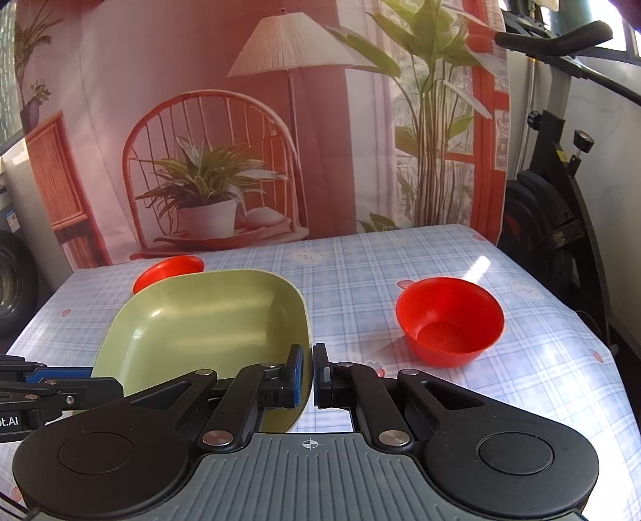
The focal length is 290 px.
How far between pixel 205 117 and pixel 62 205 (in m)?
0.492

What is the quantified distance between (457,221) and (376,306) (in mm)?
433

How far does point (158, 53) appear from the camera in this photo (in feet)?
1.421

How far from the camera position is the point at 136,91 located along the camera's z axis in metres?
0.478

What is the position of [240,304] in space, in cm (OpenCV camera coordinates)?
(-4.7, 1.8, 21.0)

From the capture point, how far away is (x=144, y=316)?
19.7cm

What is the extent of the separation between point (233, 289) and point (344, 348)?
6.77 inches

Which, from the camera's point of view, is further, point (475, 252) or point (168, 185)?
point (168, 185)

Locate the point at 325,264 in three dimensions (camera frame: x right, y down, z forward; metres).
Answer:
(0.031, -0.024, 0.488)

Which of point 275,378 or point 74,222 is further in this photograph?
point 74,222

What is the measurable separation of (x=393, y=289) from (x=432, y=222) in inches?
14.26

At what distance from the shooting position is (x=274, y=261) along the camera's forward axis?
1.699 feet

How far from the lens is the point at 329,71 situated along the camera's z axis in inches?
19.10

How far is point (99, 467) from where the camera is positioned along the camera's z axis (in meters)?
0.039

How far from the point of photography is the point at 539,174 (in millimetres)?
576

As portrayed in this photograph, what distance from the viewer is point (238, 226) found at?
67.9 cm

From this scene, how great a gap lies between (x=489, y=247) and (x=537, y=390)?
32.3 centimetres

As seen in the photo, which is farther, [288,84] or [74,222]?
[74,222]

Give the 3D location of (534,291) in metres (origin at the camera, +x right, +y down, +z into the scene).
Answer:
(0.350, 0.019, 0.363)

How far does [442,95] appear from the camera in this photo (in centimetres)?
49.9

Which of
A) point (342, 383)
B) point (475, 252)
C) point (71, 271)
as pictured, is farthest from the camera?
point (71, 271)

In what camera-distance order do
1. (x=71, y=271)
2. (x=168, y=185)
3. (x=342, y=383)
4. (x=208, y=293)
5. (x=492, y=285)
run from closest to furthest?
1. (x=342, y=383)
2. (x=208, y=293)
3. (x=492, y=285)
4. (x=168, y=185)
5. (x=71, y=271)

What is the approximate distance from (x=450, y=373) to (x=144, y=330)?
291 millimetres
